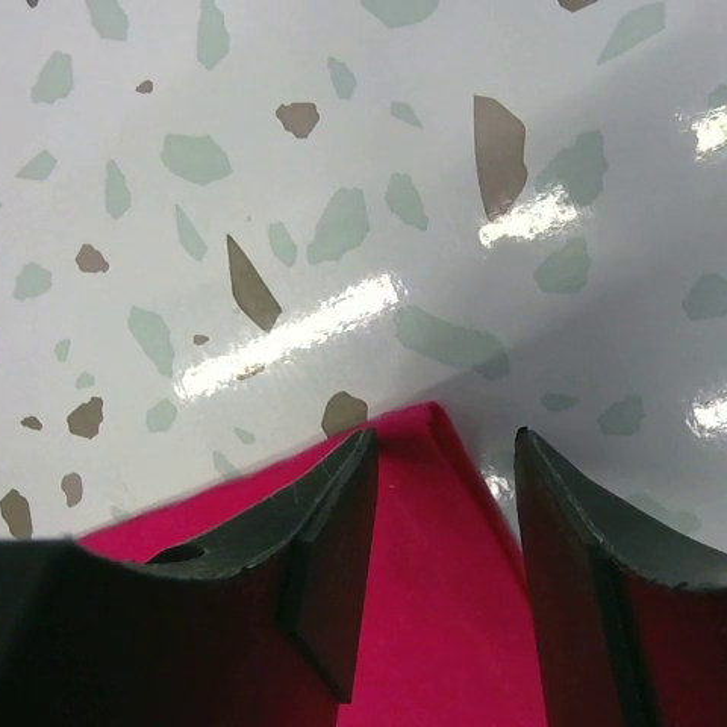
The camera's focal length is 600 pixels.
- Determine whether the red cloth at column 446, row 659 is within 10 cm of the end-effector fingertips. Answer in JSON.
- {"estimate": true}
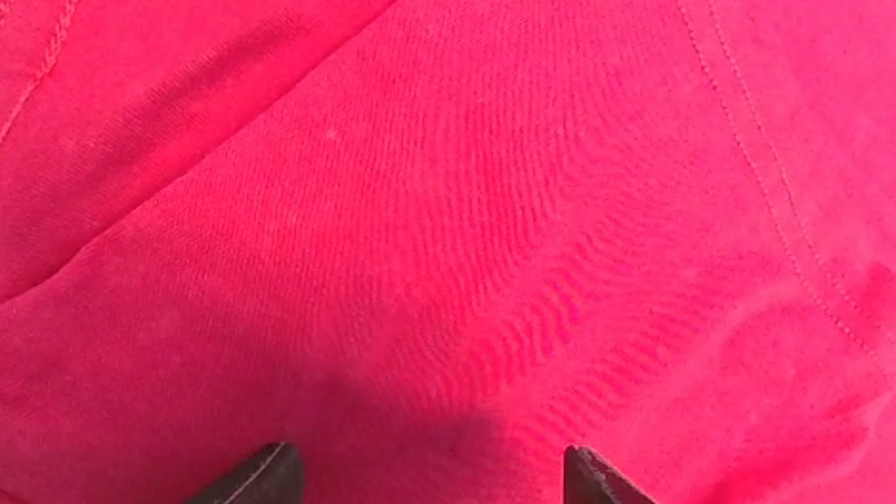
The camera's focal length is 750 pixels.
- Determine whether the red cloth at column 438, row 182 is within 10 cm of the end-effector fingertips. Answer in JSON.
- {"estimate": true}
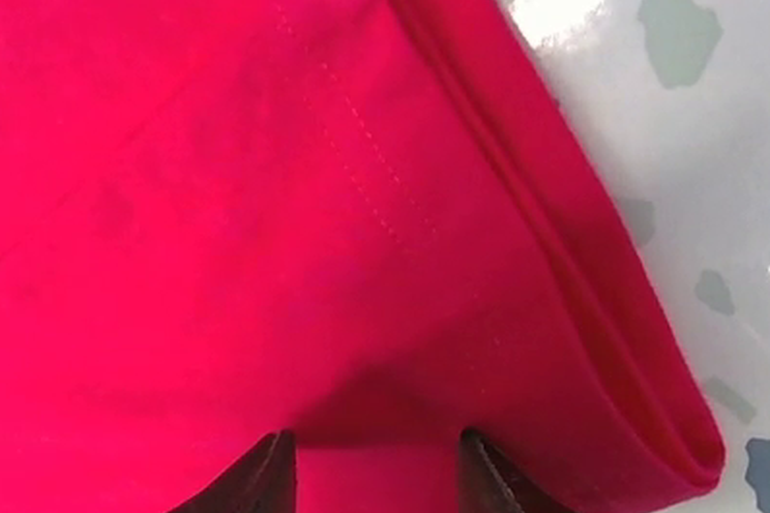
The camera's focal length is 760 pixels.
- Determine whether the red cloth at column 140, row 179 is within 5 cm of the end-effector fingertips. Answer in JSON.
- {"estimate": false}
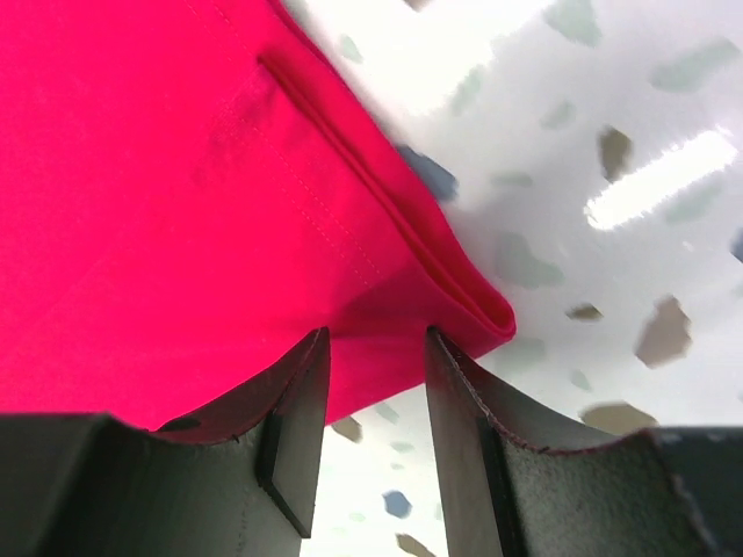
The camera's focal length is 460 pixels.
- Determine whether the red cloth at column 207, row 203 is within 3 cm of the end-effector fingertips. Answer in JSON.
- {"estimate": false}
